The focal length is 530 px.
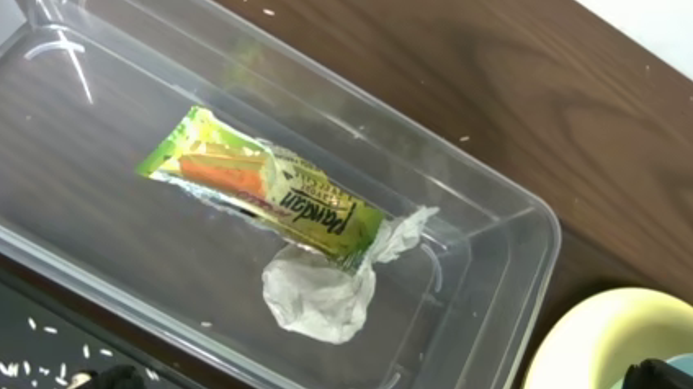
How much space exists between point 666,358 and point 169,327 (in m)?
0.318

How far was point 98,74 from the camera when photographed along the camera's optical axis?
333mm

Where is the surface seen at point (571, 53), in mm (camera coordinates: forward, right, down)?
(417, 181, -114)

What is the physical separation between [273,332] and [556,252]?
163mm

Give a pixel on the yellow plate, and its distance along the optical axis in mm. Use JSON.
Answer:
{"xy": [574, 383], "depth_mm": 324}

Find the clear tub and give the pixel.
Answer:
(478, 219)

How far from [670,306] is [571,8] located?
0.249 metres

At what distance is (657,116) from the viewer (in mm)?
416

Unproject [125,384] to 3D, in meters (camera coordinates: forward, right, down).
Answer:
(0.091, -0.037, 0.032)

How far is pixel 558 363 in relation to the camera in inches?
12.75

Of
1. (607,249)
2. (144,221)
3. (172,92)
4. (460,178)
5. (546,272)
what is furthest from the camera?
(607,249)

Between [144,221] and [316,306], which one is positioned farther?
[144,221]

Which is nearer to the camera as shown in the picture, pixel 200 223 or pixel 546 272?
pixel 546 272

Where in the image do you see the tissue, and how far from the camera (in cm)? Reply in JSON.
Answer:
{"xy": [319, 293], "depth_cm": 28.9}

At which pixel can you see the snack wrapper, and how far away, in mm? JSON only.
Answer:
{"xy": [265, 190], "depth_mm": 301}

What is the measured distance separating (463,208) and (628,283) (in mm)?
168

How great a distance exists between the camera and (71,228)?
30.5 cm

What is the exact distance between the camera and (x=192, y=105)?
338 millimetres

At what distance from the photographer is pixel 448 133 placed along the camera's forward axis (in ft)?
1.223

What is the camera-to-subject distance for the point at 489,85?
1.285 ft

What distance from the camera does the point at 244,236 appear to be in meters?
0.320
